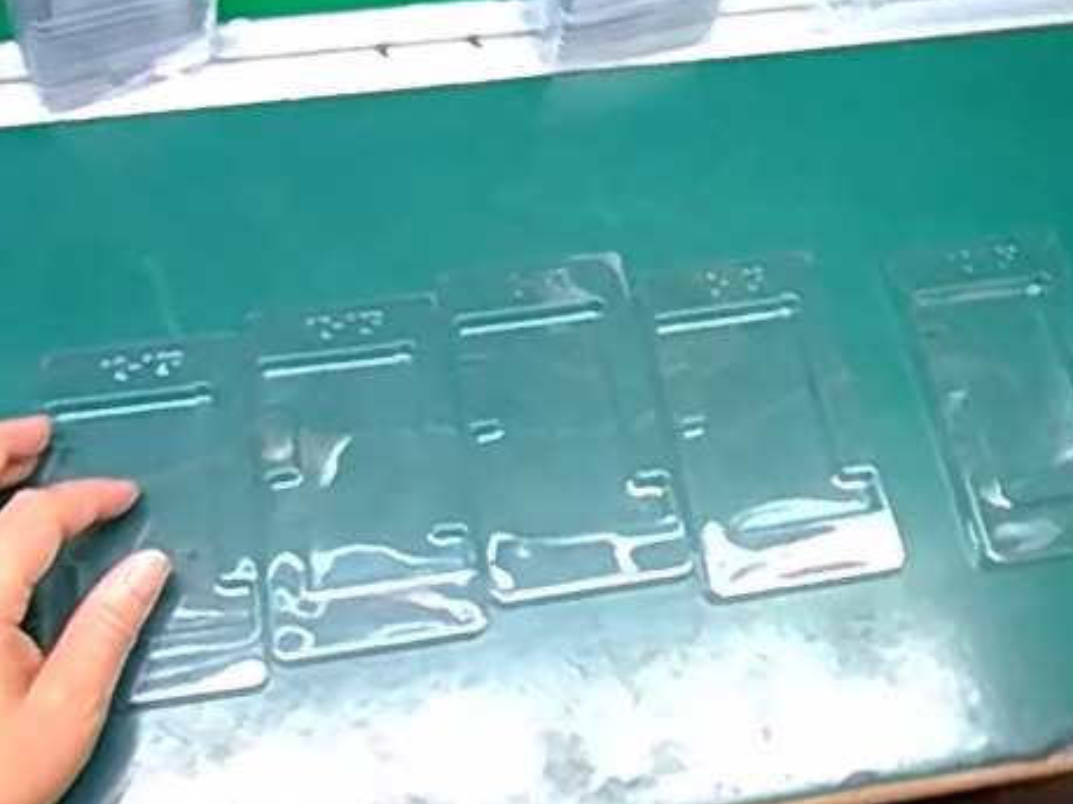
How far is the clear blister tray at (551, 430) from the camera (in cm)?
51.3
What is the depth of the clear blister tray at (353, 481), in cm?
49.9
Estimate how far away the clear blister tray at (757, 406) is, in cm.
51.9
